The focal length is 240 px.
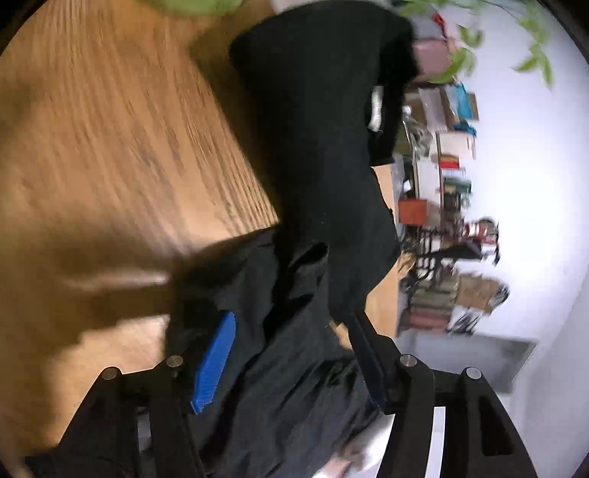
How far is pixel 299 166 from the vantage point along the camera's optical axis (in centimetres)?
16.5

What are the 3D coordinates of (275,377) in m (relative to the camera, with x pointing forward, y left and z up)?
(0.185, 0.017, -0.123)

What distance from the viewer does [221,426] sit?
5.52 inches

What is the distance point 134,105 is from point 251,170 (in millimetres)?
106

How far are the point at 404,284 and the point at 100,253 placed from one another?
259.0 centimetres

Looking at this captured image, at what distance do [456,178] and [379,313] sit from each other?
2.133 m

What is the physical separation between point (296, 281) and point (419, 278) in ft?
8.221

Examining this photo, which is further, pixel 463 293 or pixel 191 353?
pixel 463 293

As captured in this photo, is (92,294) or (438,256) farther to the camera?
(438,256)

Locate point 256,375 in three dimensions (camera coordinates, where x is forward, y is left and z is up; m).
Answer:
(0.169, 0.031, -0.111)

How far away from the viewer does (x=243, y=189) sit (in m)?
0.178

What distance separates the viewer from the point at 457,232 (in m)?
1.680

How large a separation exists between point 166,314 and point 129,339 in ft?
0.107

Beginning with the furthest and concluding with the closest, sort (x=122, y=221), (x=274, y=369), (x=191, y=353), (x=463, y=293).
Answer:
(x=463, y=293), (x=274, y=369), (x=122, y=221), (x=191, y=353)

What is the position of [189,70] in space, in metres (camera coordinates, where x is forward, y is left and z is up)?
(0.126, 0.075, 0.124)

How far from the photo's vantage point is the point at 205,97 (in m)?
0.142

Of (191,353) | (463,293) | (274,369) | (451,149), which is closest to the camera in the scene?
(191,353)

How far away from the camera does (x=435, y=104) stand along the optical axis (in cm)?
148.6

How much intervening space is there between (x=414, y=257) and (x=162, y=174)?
2.442m

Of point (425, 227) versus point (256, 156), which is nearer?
point (256, 156)

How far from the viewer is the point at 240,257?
0.163 meters

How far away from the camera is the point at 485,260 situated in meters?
2.164

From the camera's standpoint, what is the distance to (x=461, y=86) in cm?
131.5
